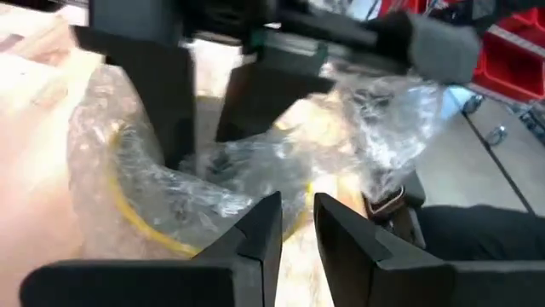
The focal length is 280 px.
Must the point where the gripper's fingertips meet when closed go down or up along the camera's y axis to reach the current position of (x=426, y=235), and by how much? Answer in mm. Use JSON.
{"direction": "down", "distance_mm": 49}

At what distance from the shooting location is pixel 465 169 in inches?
63.77

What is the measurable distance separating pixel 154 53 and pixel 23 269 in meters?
0.155

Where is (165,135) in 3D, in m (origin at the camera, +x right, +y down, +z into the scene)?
(-0.040, -0.007, 0.100)

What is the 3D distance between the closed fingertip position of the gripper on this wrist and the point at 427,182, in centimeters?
151.7

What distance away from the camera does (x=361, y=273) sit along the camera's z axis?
2.44 inches

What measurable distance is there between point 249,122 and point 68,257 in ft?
0.481

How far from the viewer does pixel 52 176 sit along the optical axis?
0.187 metres

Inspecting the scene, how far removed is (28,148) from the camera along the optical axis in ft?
0.636

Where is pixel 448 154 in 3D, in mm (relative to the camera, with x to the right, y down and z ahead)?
(1053, -7, 1661)

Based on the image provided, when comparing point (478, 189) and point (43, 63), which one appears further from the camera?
point (478, 189)

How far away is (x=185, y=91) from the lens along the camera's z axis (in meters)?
0.088

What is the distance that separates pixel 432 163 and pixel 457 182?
0.539 ft

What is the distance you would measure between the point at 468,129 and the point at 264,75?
7.860 ft

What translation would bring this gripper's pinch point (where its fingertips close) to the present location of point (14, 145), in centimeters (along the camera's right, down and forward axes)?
(-19.3, -2.6, 8.2)

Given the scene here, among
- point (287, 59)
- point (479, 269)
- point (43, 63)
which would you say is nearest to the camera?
point (479, 269)

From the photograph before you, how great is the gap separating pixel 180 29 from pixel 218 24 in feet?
0.036

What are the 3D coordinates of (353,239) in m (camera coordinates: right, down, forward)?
(0.019, 0.020, 0.067)

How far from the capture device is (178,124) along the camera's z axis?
0.096 meters

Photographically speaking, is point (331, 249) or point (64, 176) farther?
point (64, 176)

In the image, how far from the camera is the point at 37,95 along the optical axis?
0.225m

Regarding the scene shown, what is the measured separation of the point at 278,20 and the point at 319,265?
0.183 metres

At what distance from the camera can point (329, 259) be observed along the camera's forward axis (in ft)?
0.273

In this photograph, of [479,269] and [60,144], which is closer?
[479,269]

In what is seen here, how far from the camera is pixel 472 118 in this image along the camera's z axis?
6.954 ft

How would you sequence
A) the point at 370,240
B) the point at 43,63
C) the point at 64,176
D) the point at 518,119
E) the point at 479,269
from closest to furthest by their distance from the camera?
the point at 479,269, the point at 370,240, the point at 64,176, the point at 43,63, the point at 518,119

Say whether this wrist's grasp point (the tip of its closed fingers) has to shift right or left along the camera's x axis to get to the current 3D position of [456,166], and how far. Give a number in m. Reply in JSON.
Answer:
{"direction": "right", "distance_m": 1.047}
